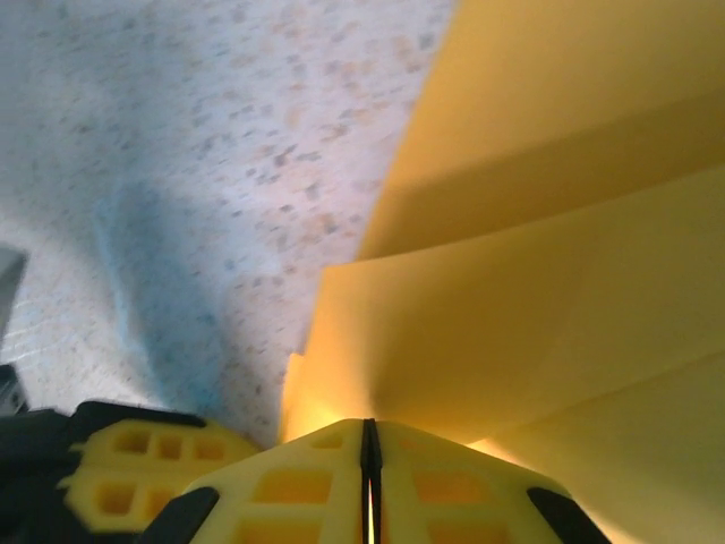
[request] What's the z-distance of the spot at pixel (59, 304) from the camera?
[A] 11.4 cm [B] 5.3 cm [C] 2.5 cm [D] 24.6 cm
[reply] D
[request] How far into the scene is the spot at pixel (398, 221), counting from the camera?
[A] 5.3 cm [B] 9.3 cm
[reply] B
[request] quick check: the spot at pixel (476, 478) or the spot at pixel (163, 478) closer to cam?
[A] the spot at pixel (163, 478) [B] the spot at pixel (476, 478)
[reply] B
